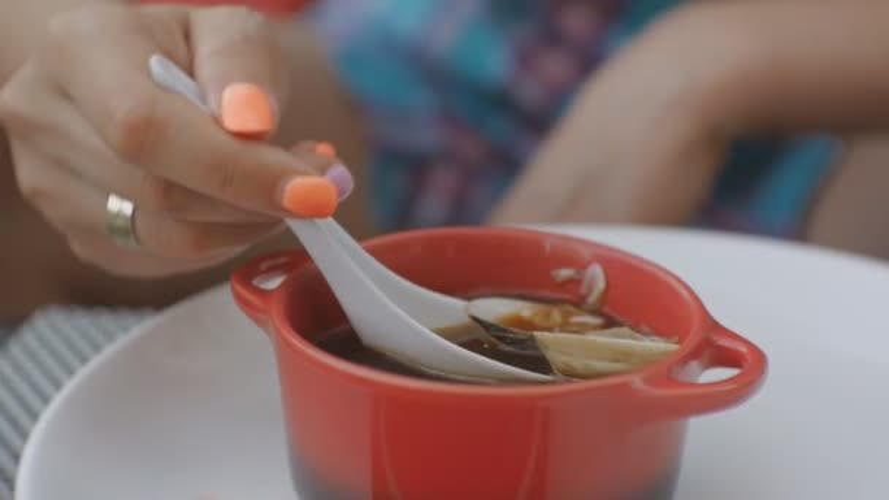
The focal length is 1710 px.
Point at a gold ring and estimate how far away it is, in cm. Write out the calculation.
Pixel: (120, 221)
Endpoints: (113, 193), (129, 247)
Size in the image = √((129 − 113)² + (247 − 193)²) = 56 px
Physical size ≈ 1.6 cm
Distance from the camera = focal length × physical size / size in the image = 1710 × 1.6 / 56 = 48.9 cm
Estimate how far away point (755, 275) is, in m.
0.542
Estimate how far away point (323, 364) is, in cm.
40.2
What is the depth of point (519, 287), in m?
0.486
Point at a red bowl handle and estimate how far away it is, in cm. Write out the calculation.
Pixel: (709, 392)
Endpoints: (647, 415), (763, 354)
Size in the image = √((763 − 647)² + (415 − 354)²) = 131 px
Physical size ≈ 3.1 cm
Distance from the camera = focal length × physical size / size in the image = 1710 × 3.1 / 131 = 40.5 cm
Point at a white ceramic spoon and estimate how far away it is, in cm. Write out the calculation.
Pixel: (375, 285)
Endpoints: (149, 69), (547, 379)
Size in the image = √((547 − 149)² + (379 − 69)²) = 504 px
Physical size ≈ 13.0 cm
Distance from the camera = focal length × physical size / size in the image = 1710 × 13.0 / 504 = 44.1 cm
